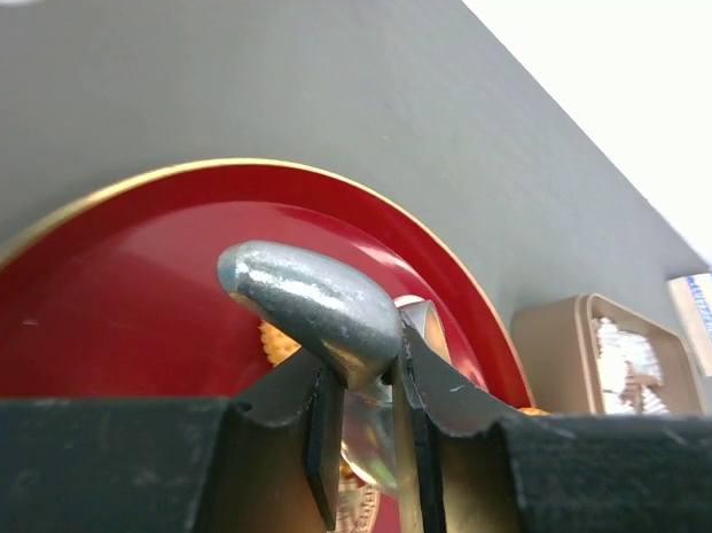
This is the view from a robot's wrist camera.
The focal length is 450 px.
> Quick sanity check: the spot at pixel (313, 313) more than 7 inches out from the camera? Yes or no?
No.
> In terms of depth, which comes first from the camera: the spot at pixel (112, 61) or the spot at pixel (86, 296)?
spot at pixel (86, 296)
> Compute the depth difference, the spot at pixel (545, 260) minus the spot at pixel (480, 371). Use inches.
4.6
> depth from camera for the spot at pixel (255, 251)
Use inches.
3.2
> What is the depth value of the spot at pixel (204, 135)? Use inches.
8.9
> how far between the spot at pixel (480, 371) and the spot at pixel (313, 313)
Use inches.
9.1
